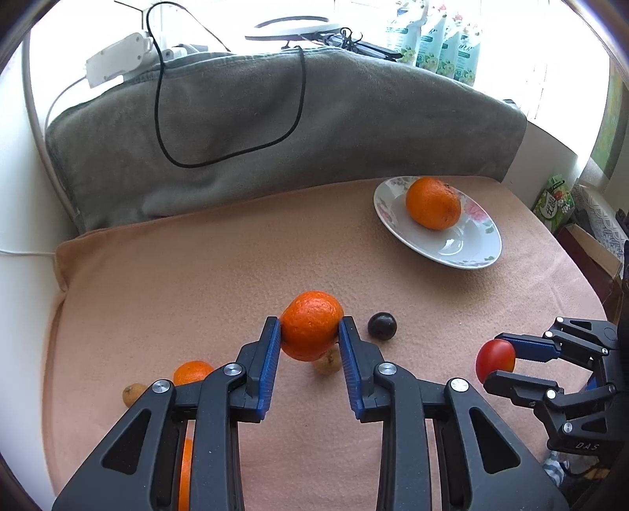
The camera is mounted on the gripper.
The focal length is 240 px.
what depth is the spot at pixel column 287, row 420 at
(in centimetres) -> 14.9
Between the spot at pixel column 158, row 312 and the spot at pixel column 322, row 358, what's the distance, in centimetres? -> 16.3
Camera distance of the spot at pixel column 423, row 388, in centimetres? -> 7.0
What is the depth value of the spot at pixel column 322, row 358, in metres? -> 0.162
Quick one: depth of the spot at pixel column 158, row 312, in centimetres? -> 20.0
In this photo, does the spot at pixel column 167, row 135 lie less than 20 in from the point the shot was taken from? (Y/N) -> Y
